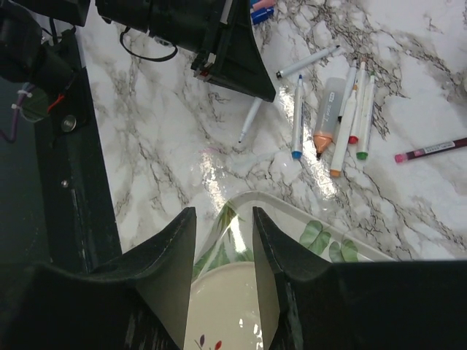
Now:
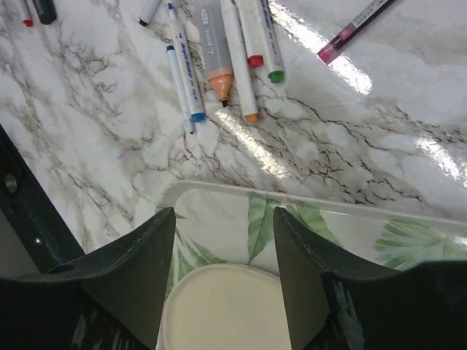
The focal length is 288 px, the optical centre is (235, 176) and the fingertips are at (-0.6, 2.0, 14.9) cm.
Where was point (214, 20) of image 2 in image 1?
[335, 101]
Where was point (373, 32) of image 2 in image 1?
[432, 160]
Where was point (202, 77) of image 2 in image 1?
[306, 130]
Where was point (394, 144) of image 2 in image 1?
[421, 229]
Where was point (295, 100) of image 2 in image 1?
[367, 176]
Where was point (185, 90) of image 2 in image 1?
[296, 133]
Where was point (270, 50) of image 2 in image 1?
[367, 139]
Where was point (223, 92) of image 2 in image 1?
[322, 147]
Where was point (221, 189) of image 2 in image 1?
[287, 210]
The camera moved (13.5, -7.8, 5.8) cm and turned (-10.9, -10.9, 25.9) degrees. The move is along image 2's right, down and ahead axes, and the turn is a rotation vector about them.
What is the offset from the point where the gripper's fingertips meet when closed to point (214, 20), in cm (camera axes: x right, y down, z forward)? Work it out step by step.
Match in image 1: (335, 101)
Lens distortion: small
Without the rotation = (335, 101) rotated by (10.9, 10.9, -25.9) degrees = (346, -26)
Parallax in x = 346 - 214 = 132 px
Pixels from centre = 346 - 235 = 111 px
Depth = (focal length × move right - pixels from centre × move ahead) / parallax = (288 × 13.5 - 111 × 5.8) / 132 = (3888 - 643.8) / 132 = 3244.2 / 132 = 24.6 cm
Right of the camera ≈ -1.8 cm
Down from the camera ≈ -13.5 cm
Offset = (right, down, depth) - fingertips = (-1.8, -13.5, 24.6) - (-0.6, 2.0, 14.9) = (-1.2, -15.5, 9.7) cm
Would closing now pinch that exact spot? no
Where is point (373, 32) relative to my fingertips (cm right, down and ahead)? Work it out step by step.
Match in image 1: (432, 160)
Lens distortion: small
Without the rotation = (432, 160) rotated by (10.9, 10.9, -25.9) degrees = (492, -23)
Parallax in x = 492 - 373 = 119 px
Pixels from centre = 492 - 235 = 257 px
Depth = (focal length × move right - pixels from centre × move ahead) / parallax = (288 × 13.5 - 257 × 5.8) / 119 = (3888 - 1490.6) / 119 = 2397.4 / 119 = 20.1 cm
Right of the camera ≈ 9.9 cm
Down from the camera ≈ -10.2 cm
Offset = (right, down, depth) - fingertips = (9.9, -10.2, 20.1) - (-0.6, 2.0, 14.9) = (10.5, -12.2, 5.2) cm
Would closing now pinch that exact spot? no
